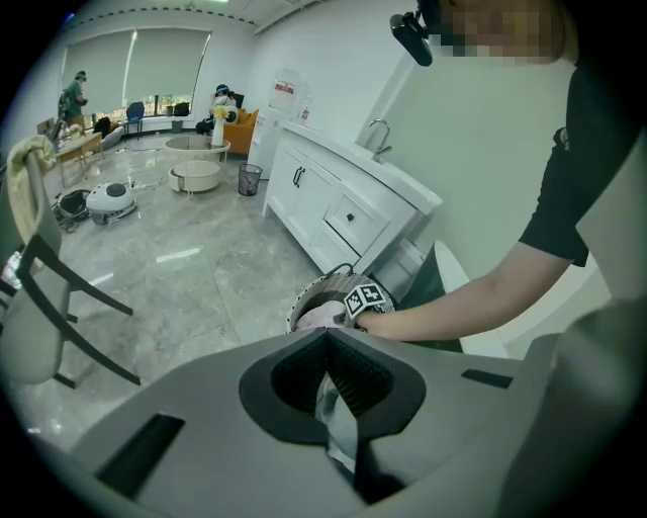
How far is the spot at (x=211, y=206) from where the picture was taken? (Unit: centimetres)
116.0
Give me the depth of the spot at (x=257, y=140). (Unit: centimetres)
148.9
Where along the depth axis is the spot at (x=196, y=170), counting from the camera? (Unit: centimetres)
114.2
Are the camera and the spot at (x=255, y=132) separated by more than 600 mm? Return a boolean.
True
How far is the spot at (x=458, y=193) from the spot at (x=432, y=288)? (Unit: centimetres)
84.2
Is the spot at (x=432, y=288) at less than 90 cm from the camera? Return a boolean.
True
